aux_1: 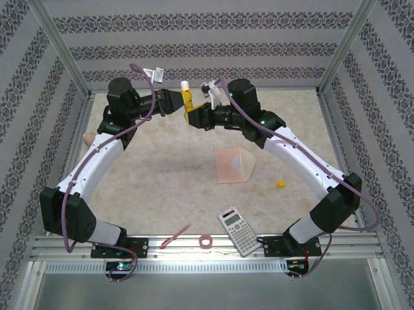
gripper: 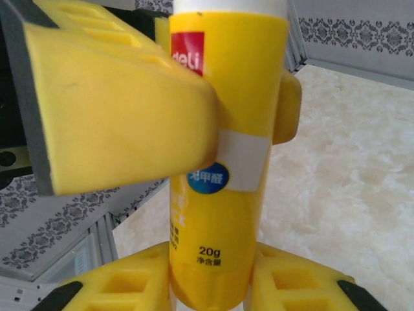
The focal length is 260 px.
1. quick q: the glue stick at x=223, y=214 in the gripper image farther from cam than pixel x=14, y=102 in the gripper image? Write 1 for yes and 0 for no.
0
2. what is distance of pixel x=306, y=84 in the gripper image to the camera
65.5 cm
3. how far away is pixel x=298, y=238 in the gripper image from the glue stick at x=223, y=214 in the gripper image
41.4 cm
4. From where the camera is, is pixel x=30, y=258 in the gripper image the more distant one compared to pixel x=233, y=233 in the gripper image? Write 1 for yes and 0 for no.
1
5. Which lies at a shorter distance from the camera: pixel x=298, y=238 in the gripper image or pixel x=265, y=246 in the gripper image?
pixel x=265, y=246 in the gripper image
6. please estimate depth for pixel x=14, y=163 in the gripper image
9.9 cm
